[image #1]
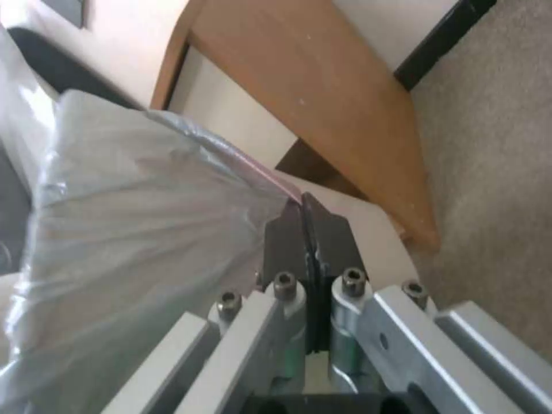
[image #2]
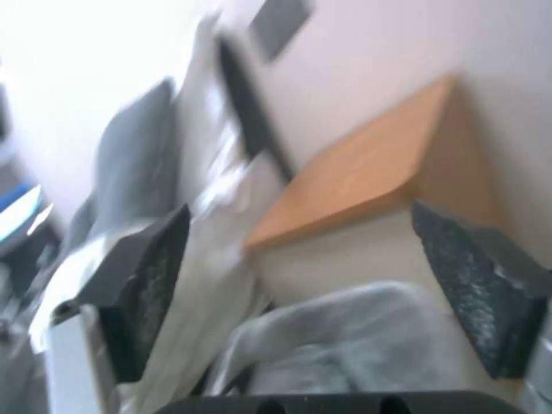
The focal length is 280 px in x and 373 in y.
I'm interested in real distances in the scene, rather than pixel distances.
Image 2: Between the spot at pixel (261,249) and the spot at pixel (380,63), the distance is 40.3 cm.
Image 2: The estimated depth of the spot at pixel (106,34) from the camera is 118.7 cm.
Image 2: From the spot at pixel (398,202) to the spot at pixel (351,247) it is 10.5 cm.
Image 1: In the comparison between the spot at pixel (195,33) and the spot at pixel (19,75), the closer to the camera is the spot at pixel (195,33).
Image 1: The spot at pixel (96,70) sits 72.2 cm from the camera.
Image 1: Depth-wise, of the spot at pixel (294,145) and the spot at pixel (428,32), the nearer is the spot at pixel (294,145).
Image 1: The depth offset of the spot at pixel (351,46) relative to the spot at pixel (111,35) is -13.5 cm.
